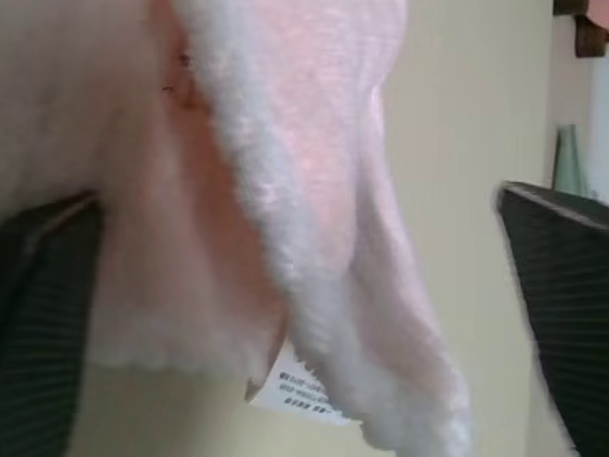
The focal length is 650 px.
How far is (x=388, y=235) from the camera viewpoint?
11.6 cm

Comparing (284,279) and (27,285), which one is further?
(284,279)

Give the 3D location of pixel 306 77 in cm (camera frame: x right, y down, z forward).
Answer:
(0.0, -2.3, 9.8)

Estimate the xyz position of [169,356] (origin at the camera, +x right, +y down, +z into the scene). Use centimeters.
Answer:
(-2.3, 2.1, 10.8)

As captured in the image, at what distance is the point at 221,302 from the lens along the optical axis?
0.110 m

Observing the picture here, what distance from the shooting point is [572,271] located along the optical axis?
0.085 metres

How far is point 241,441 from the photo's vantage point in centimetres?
13.7

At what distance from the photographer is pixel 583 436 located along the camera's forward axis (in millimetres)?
85

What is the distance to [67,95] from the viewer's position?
0.266ft

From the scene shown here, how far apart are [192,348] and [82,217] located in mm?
41

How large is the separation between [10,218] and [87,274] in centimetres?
1.1

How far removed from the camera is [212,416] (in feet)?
0.412

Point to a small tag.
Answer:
(293,387)

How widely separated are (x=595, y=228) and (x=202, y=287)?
0.058 m

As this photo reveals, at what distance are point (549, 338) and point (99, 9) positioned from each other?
7.5 cm

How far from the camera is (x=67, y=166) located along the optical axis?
8.3 centimetres

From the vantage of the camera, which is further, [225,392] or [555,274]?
[225,392]

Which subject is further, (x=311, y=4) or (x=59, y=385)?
(x=311, y=4)
